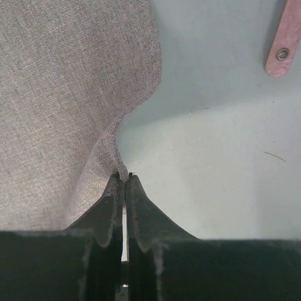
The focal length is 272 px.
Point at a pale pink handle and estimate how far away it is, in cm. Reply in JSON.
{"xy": [288, 34], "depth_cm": 13.4}
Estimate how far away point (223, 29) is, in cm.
14.3
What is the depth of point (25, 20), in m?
0.160
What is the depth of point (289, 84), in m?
0.149
